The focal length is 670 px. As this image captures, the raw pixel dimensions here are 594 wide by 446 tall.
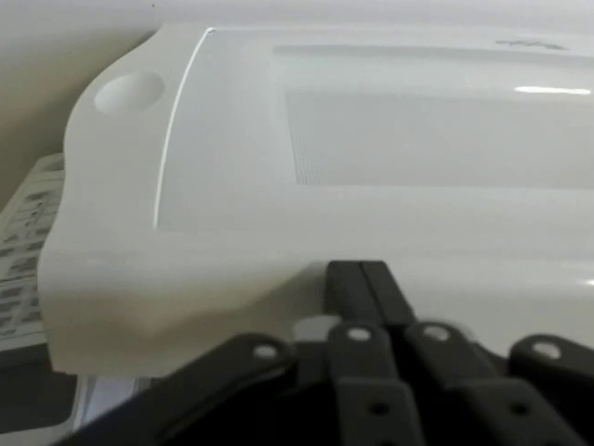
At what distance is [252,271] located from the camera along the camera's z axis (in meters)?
0.17

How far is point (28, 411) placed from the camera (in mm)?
250

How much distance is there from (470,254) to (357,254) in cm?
2.9

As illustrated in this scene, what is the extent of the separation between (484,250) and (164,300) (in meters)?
0.09

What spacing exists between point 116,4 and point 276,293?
32.8 centimetres

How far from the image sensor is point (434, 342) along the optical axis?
127 mm

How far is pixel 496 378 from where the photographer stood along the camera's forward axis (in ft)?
0.36

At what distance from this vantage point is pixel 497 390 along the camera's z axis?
0.10m

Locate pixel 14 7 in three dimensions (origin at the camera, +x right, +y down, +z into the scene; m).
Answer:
(-0.189, -0.144, 0.431)

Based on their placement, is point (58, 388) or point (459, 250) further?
point (58, 388)

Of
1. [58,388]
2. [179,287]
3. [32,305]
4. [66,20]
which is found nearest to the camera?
[179,287]

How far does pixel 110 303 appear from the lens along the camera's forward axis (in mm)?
170

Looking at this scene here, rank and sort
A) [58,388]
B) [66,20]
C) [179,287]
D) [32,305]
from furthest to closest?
[66,20]
[32,305]
[58,388]
[179,287]

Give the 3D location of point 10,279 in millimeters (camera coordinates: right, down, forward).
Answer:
(-141, 28, 315)

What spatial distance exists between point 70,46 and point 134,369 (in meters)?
0.33

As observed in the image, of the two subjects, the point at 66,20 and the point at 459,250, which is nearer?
the point at 459,250

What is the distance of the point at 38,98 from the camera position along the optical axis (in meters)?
0.46

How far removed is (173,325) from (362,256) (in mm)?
53

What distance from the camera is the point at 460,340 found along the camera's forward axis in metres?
0.13

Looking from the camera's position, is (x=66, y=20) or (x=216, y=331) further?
(x=66, y=20)

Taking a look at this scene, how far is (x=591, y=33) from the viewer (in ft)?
1.52

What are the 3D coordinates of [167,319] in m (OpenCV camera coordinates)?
(-0.034, 0.025, 0.173)

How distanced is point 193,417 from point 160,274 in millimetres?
75
